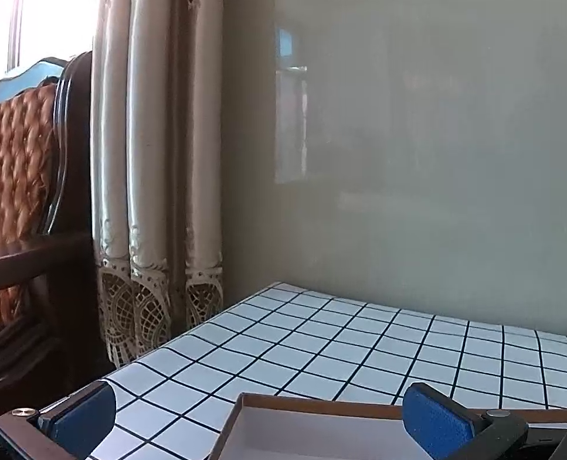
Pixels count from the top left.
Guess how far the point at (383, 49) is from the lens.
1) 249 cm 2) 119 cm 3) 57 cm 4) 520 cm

3

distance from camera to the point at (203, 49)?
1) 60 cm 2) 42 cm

1

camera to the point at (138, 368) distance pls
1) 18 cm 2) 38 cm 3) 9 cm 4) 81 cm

2

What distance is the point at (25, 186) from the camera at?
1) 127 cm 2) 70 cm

2

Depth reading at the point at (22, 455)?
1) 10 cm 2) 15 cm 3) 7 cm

3

